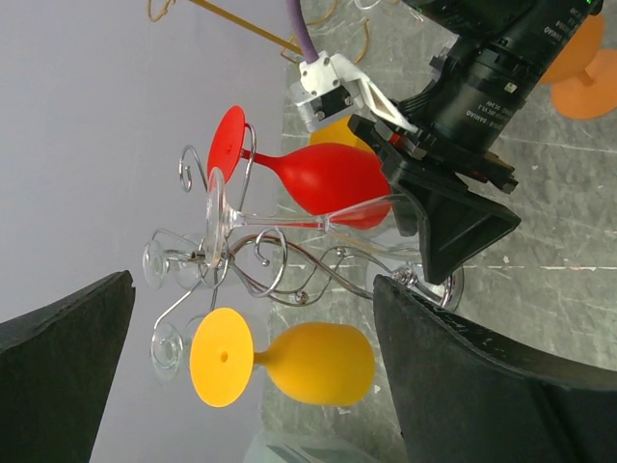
In this image, is the surface at [254, 309] over 50 centimetres away from the camera? (yes/no)
=> Yes.
which of the surface at [350, 40] and the surface at [433, 143] does the camera see from farther away
=> The surface at [350, 40].
Depth to the surface at [243, 91], please. (in centimetres)
=> 82.5 centimetres.
Is it the case that the surface at [68, 160] is closer to the camera than the surface at [495, 27]? (yes/no)
=> No.
